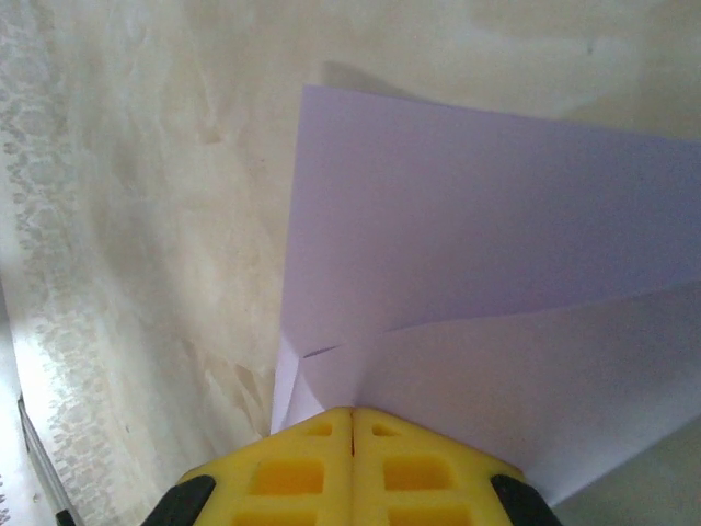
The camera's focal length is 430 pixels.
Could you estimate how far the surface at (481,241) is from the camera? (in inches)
2.6 inches.
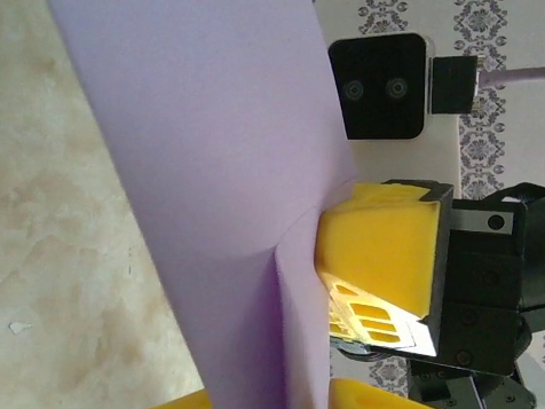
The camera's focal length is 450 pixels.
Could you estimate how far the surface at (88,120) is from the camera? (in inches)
12.4 inches.
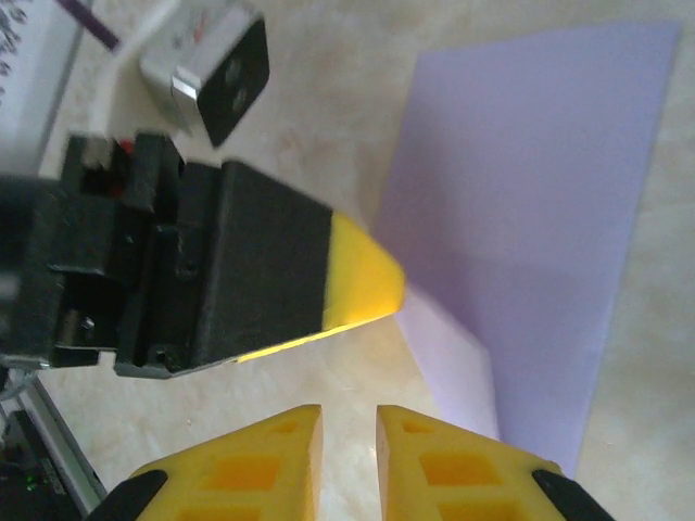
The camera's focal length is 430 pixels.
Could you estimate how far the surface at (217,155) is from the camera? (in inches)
10.9 inches.
